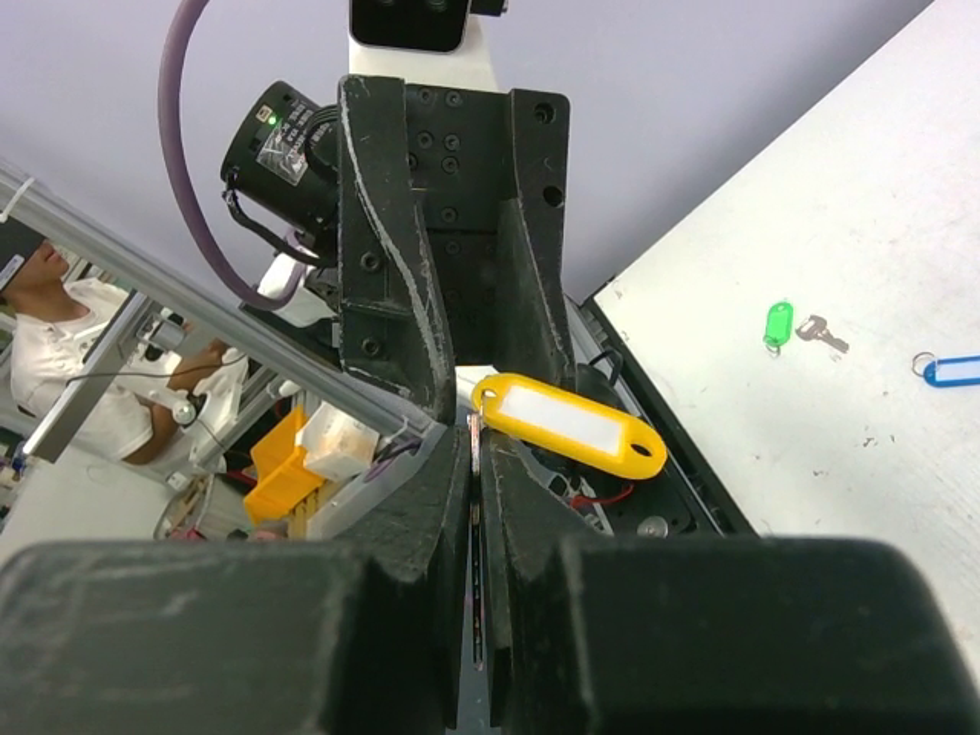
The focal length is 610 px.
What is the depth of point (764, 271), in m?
0.60
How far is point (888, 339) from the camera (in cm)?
48.0
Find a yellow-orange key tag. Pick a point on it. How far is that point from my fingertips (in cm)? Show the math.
Where the fingertips would meet: pixel (475, 441), depth: about 14.9 cm
Yellow-orange key tag: pixel (542, 414), depth: about 15.1 cm
Forward = object depth - fingertip depth = 15.1 - 14.9 = 0.2 cm
Right of the fingertips: about 1.7 cm
Down from the fingertips: about -0.7 cm
Straight-line distance = sqrt(forward^2 + right^2 + down^2) = sqrt(0.2^2 + 1.7^2 + (-0.7)^2) = 1.8 cm
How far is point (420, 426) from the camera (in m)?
0.86
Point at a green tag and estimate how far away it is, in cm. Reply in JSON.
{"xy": [781, 313], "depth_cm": 56.2}
